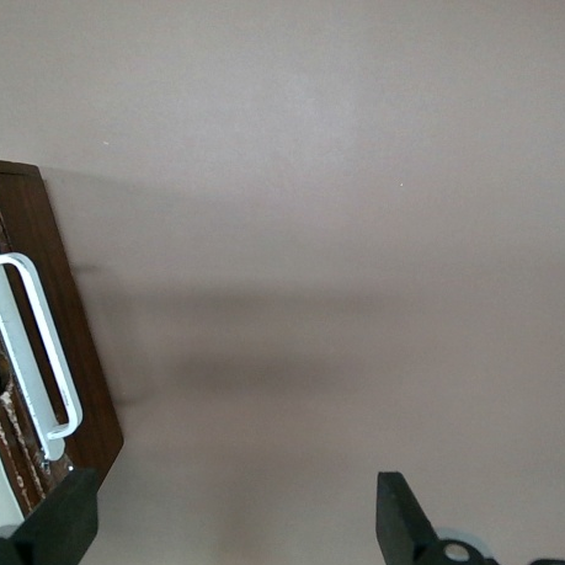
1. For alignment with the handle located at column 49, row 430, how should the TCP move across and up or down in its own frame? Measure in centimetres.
The alignment correction needed for the handle located at column 49, row 430 in the gripper frame is 18.3 cm to the left and 10.6 cm down.
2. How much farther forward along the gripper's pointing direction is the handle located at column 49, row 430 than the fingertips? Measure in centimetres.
The remaining forward travel before the fingers are even with the handle located at column 49, row 430 is 25.2 cm.
